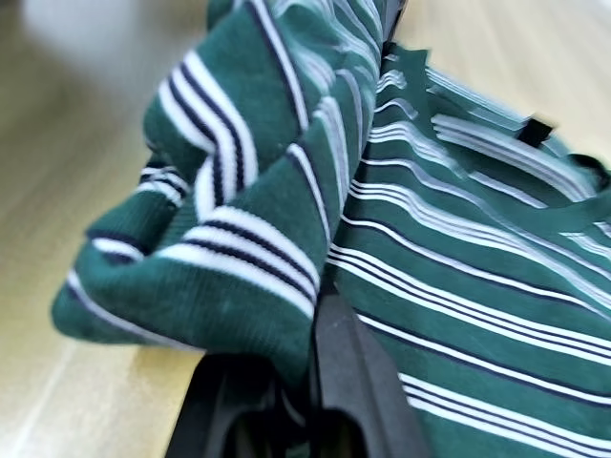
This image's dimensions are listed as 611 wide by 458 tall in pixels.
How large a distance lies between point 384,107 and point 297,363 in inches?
7.18

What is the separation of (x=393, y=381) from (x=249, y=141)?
0.060m

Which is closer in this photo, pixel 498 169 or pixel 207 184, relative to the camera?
pixel 207 184

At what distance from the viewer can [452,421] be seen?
10.9cm

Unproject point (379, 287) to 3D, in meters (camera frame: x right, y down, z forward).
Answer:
(0.034, 0.019, 0.126)

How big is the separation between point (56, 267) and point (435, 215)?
7.18 inches

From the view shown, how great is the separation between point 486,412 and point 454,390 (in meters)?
0.014

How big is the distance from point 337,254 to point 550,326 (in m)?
0.100

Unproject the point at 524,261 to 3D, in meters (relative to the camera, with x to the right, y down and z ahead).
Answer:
(0.109, 0.008, 0.142)

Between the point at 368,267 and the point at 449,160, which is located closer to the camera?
the point at 368,267

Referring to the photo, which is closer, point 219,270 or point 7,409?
point 219,270

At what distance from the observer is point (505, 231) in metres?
0.153

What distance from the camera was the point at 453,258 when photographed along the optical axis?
0.451 feet

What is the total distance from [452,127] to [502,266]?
10.4 centimetres

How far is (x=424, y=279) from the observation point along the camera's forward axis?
0.130 meters

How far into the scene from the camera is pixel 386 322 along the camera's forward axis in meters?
0.121

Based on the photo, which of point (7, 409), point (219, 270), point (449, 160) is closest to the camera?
point (219, 270)

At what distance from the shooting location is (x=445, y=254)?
0.138m

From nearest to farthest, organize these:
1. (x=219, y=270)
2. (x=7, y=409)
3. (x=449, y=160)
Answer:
(x=219, y=270) → (x=7, y=409) → (x=449, y=160)

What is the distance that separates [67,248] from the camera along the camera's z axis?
0.445 ft

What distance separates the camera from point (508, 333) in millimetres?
125

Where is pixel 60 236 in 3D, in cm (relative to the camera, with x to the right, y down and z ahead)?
(-11.4, -0.4, 13.7)

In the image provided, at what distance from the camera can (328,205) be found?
0.241 feet
